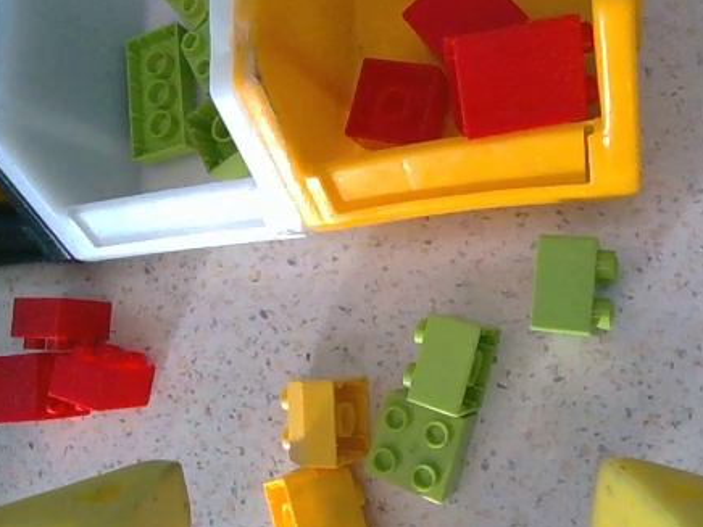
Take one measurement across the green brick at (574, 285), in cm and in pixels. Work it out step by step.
Physical span ≈ 3.1 cm
Opposite edges: (571, 334), (578, 237)
Span in the image = √((578 − 571)² + (334 − 237)²) = 97 px
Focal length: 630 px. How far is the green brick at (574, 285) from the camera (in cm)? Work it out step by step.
Depth = focal length × physical span ÷ span in the image = 630 × 3.1 ÷ 97 = 20.1 cm
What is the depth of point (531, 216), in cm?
24.1
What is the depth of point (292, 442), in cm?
24.6
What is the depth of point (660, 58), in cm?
23.0
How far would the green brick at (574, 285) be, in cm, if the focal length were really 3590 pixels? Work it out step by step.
Depth = focal length × physical span ÷ span in the image = 3590 × 3.1 ÷ 97 = 114.7 cm
